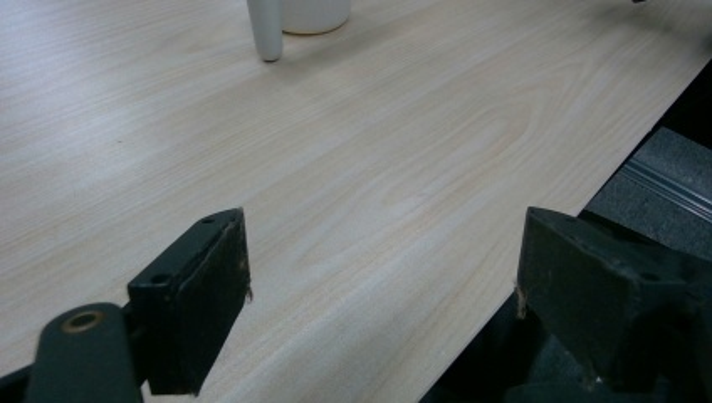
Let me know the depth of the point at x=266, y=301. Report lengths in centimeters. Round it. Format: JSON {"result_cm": 14}
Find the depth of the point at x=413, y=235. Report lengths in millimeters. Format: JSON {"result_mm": 160}
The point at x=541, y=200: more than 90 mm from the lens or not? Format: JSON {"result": true}
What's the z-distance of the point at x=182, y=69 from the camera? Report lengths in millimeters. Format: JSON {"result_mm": 228}
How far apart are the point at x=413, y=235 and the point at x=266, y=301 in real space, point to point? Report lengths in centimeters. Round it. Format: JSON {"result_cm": 7}
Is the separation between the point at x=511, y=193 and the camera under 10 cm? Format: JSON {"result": false}
